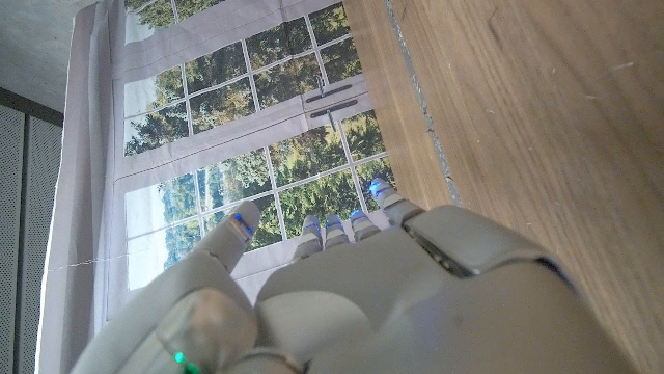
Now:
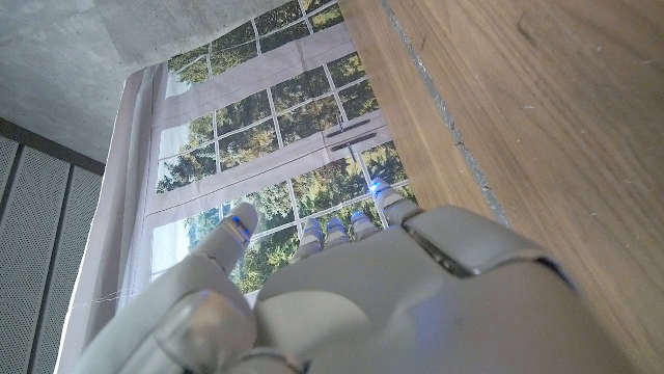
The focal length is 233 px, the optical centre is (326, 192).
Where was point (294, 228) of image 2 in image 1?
[271, 196]
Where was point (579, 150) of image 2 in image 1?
[525, 164]
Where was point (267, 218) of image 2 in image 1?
[243, 186]
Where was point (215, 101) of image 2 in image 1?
[183, 51]
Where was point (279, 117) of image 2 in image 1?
[255, 76]
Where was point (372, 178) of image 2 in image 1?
[352, 149]
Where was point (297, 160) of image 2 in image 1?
[274, 126]
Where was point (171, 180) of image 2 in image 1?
[140, 141]
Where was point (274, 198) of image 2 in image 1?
[251, 166]
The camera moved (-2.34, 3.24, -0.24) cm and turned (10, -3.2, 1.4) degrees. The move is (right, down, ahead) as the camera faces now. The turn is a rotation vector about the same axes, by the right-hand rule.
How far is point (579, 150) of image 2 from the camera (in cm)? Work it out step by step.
Same point in image 1: (525, 164)
Lens distortion: small
With the camera's turn undone = (525, 164) rotated by (-10, 3.2, -1.4) degrees = (547, 199)
Disparity in y = 199 - 150 = 49 px
Pixels from centre = 199 - 192 = 7 px
Depth = (focal length · move down - pixels from centre · move ahead) / disparity = (233 · 3.24 - 7 · (-0.24)) / 49 = (754.92 - (-1.68)) / 49 = 756.6 / 49 = 15.4 cm
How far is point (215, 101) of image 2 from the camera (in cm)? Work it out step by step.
Same point in image 1: (183, 51)
Lens distortion: small, but non-square pixels can throw off triangulation
Depth by eye ≈ 79.3 cm
